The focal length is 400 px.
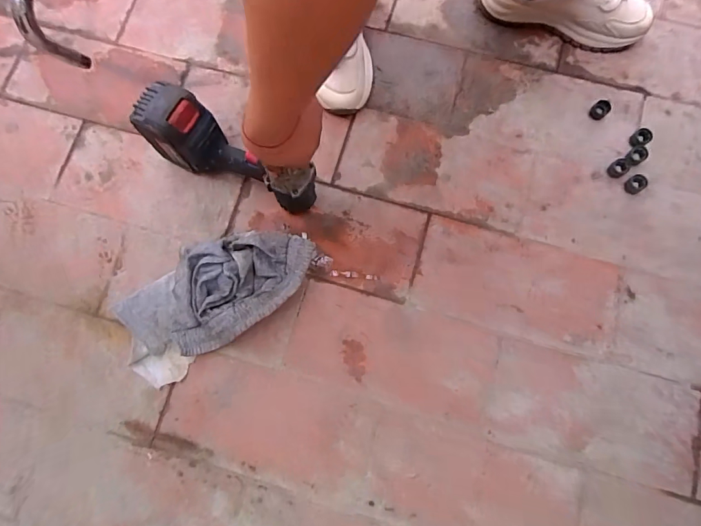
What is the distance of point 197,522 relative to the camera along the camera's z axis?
568 mm

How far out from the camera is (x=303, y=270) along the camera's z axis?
22.97 inches

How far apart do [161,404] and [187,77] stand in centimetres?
53.7

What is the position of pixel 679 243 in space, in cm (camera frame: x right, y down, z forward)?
(50.0, -3.0, 61.4)

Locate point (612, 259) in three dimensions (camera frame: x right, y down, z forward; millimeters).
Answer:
(402, -5, 620)

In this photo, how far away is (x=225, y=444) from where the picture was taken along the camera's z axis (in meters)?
0.581

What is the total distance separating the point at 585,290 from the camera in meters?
0.602

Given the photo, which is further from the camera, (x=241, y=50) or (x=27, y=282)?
(x=241, y=50)

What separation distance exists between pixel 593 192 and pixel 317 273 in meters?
0.453

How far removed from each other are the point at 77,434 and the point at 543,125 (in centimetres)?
86.3

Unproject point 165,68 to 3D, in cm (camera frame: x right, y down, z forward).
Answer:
(-32.3, -33.9, 70.5)

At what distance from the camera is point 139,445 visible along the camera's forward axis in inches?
22.83

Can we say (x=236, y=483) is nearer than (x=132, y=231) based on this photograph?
Yes

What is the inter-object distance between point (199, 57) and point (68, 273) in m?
0.425

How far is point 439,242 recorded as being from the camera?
0.629 metres

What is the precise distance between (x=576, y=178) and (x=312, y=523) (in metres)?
0.644

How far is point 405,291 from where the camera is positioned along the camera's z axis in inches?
24.23

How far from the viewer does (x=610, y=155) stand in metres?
0.642

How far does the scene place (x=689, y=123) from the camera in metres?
0.654

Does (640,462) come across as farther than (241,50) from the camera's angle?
No

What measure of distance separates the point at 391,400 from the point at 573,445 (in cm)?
25.9
